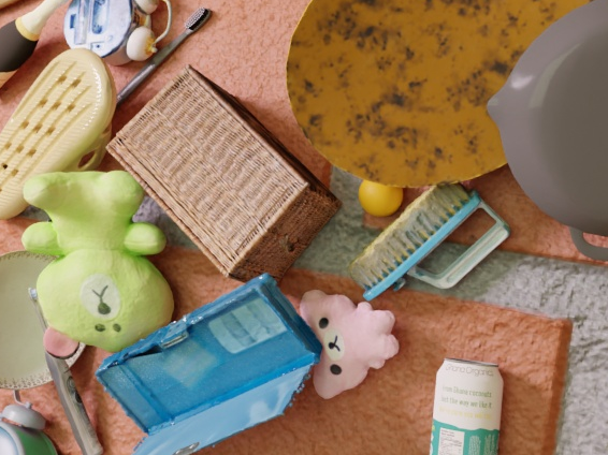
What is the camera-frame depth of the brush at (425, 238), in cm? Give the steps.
Edge pixels: (365, 300), (480, 195)
True size across the view ≈ 13.6 cm
Size in the image = sqrt((480 - 365)^2 + (300 - 195)^2) = 156 px
Focal length ≈ 990 px
Depth = focal length * true size / size in the image = 990 * 13.6 / 156 = 86.3 cm
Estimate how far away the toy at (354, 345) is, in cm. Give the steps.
Edge pixels: (324, 292), (324, 399)
True size across the view ≈ 9.5 cm
Size in the image = 399 - 292 = 107 px
Depth = focal length * true size / size in the image = 990 * 9.5 / 107 = 87.9 cm
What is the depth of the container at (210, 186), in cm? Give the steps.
Edge pixels: (148, 103), (299, 256)
True size across the view ≈ 20.4 cm
Size in the image = sqrt((299 - 148)^2 + (256 - 103)^2) = 215 px
Depth = focal length * true size / size in the image = 990 * 20.4 / 215 = 93.9 cm
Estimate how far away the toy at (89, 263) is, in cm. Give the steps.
Edge pixels: (112, 170), (111, 353)
True size across the view ≈ 18.3 cm
Size in the image = sqrt((112 - 111)^2 + (353 - 170)^2) = 183 px
Depth = focal length * true size / size in the image = 990 * 18.3 / 183 = 99.0 cm
